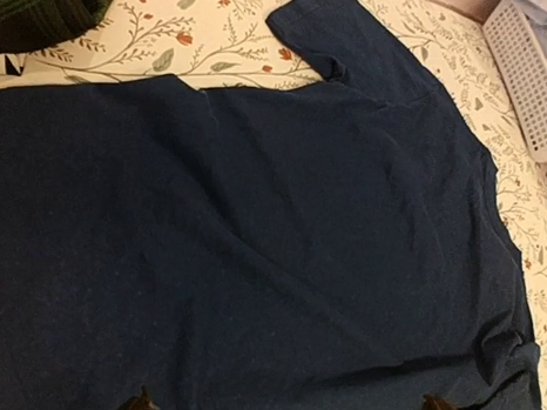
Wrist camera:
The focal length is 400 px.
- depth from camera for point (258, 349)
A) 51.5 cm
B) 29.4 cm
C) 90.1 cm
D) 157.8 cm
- B) 29.4 cm
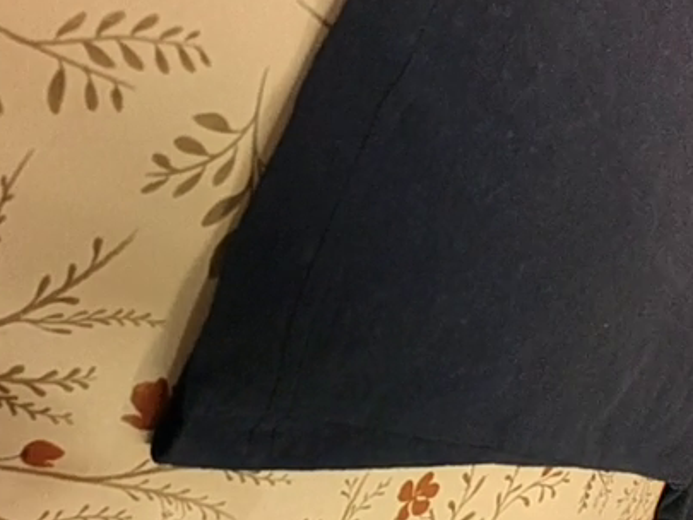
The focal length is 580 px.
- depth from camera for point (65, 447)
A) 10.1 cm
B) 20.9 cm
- A) 10.1 cm
